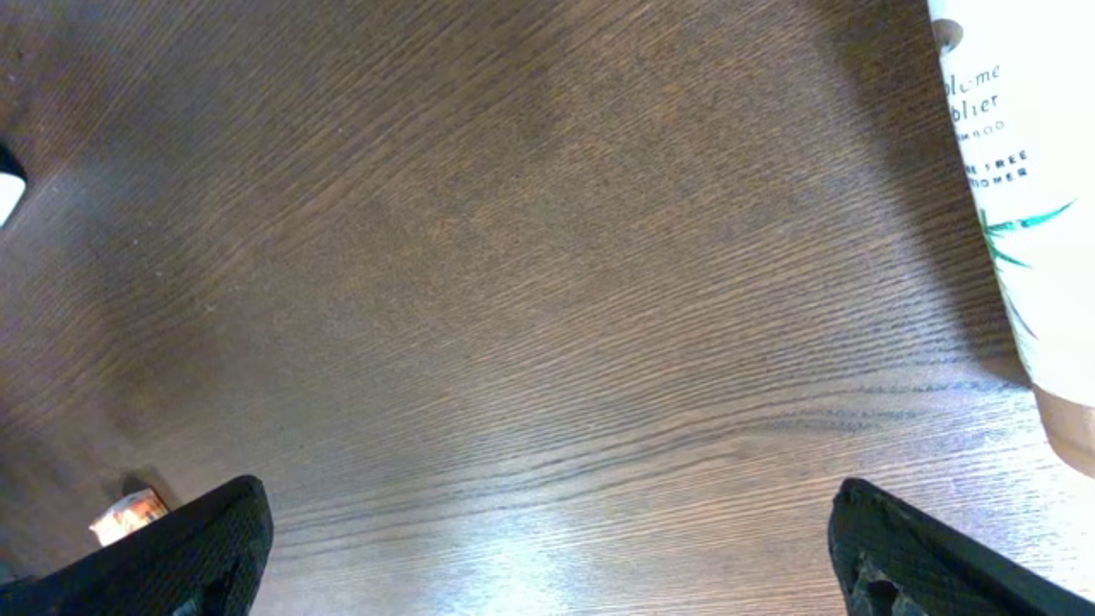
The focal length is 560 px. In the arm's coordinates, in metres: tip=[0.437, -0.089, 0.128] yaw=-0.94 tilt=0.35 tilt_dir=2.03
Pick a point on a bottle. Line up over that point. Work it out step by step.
Bottle: at (1017, 45)
Where the gripper would land: (663, 278)
Error right in the image ≈ 0.077 m
Error up in the image ≈ 0.076 m
Image right, in the arm's axes = (cos(yaw), sin(yaw)) = (cos(-0.94), sin(-0.94)) = (0.590, -0.808)
Image up, in the arm's axes = (-sin(yaw), cos(yaw)) = (0.808, 0.590)
Move = error right · image right + error up · image up = 0.077 · (0.590, -0.808) + 0.076 · (0.808, 0.590) = (0.107, -0.017) m
Target = tip + move = (0.437, -0.089) + (0.107, -0.017) = (0.544, -0.106) m
Length of the move = √(0.107² + (-0.017)²) = 0.108 m
Lined up to begin with (within 0.02 m)? 0.108 ≥ 0.02, so no
